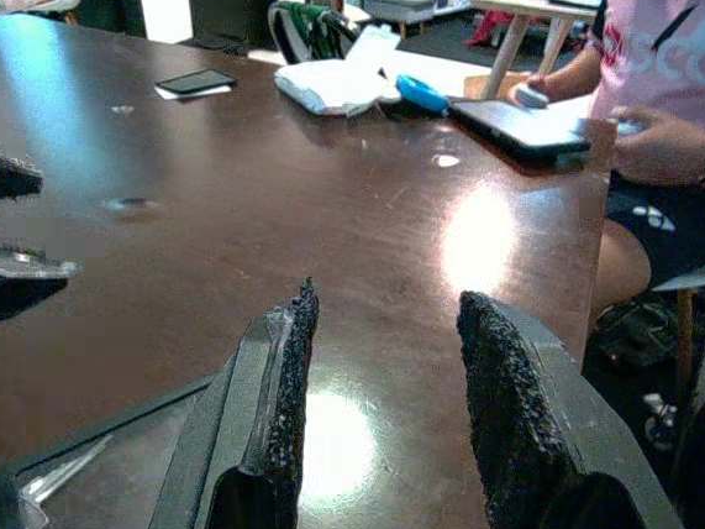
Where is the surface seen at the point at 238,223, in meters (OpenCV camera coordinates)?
(-0.083, -0.031, 0.364)

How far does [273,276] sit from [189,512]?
0.802 ft

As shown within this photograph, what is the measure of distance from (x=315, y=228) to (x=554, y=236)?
0.554 feet

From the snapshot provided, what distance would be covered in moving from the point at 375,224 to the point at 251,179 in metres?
0.133

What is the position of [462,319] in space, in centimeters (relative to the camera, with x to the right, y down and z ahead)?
(2.5, 1.2, 11.7)

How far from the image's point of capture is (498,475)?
0.085 metres

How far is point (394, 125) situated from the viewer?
0.566 meters

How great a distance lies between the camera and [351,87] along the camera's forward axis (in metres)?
0.574

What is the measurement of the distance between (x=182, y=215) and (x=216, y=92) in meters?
0.336

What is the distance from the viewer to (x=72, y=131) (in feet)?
1.648

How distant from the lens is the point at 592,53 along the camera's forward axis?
3.095 feet

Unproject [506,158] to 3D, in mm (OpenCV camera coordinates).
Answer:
(148, -102, 483)

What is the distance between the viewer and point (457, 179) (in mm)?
442

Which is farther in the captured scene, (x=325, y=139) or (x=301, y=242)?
(x=325, y=139)

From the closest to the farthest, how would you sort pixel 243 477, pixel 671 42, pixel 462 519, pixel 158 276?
pixel 243 477 < pixel 462 519 < pixel 158 276 < pixel 671 42

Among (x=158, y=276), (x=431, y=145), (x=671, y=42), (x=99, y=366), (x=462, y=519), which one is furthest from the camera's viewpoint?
(x=671, y=42)

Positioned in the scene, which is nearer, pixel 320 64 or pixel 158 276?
pixel 158 276

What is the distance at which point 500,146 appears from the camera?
0.513 m

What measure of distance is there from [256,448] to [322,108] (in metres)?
0.525

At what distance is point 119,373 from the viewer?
0.232 metres

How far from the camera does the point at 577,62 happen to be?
95.4cm

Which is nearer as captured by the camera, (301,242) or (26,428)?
(26,428)

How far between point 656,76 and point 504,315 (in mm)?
856
